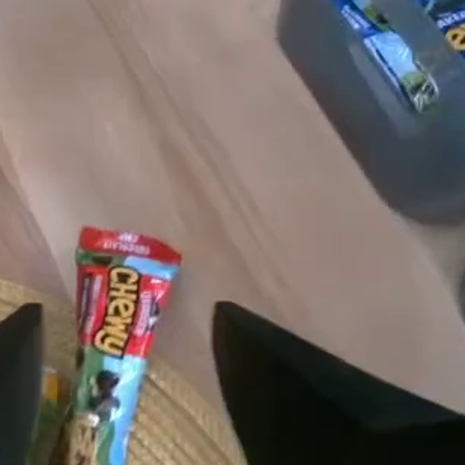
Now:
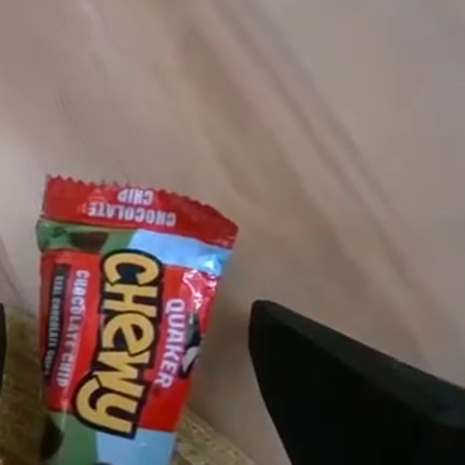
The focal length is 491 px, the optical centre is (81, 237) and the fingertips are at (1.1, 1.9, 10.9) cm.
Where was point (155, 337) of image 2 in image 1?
[135, 310]
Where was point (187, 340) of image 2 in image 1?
[152, 312]
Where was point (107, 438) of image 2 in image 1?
[109, 358]
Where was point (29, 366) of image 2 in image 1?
[70, 322]
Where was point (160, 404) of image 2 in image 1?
[136, 343]
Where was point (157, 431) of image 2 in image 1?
[135, 355]
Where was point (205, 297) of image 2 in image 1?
[162, 291]
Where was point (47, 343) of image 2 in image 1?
[79, 312]
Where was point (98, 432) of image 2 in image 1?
[104, 355]
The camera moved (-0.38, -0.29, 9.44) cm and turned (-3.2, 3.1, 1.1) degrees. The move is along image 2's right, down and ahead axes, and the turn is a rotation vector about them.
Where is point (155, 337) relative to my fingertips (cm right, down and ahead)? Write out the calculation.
Match in image 1: (135, 310)
Lens distortion: small
Corrected for the turn = (135, 310) rotated by (3.2, -3.1, -1.1) degrees = (109, 281)
Parallax in y = 281 - 337 = -56 px
Pixels from centre = 281 - 237 = 44 px
Depth = (focal length * move down - pixels from centre * move ahead) / parallax = (491 * (-0.29) - 44 * 9.44) / (-56) = (-142.39 - 415.36) / (-56) = -557.75 / (-56) = 10.0 cm
Right of the camera = (x - centre x) * depth / focal length = (155 - 81) * 10.0 / 491 = 1.5 cm
Down from the camera = (y - centre y) * depth / focal length = (337 - 237) * 10.0 / 491 = 2.0 cm
Offset = (right, down, depth) - fingertips = (1.5, 2.0, 10.0) - (1.1, 1.9, 10.9) = (0.4, 0.1, -0.9) cm
Would the fingertips close on that exact spot? yes
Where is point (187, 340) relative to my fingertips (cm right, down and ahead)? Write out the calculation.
Match in image 1: (152, 312)
Lens distortion: small
Corrected for the turn = (152, 312) rotated by (3.2, -3.1, -1.1) degrees = (126, 283)
Parallax in x = 126 - 187 = -61 px
Pixels from centre = 126 - 81 = 45 px
Depth = (focal length * move right - pixels from centre * move ahead) / parallax = (491 * (-0.38) - 45 * 9.44) / (-61) = (-186.58 - 424.8) / (-61) = -611.38 / (-61) = 10.0 cm
Right of the camera = (x - centre x) * depth / focal length = (187 - 81) * 10.0 / 491 = 2.2 cm
Down from the camera = (y - centre y) * depth / focal length = (340 - 237) * 10.0 / 491 = 2.1 cm
Offset = (right, down, depth) - fingertips = (2.2, 2.1, 10.0) - (1.1, 1.9, 10.9) = (1.1, 0.2, -0.9) cm
Would the fingertips close on that exact spot? yes
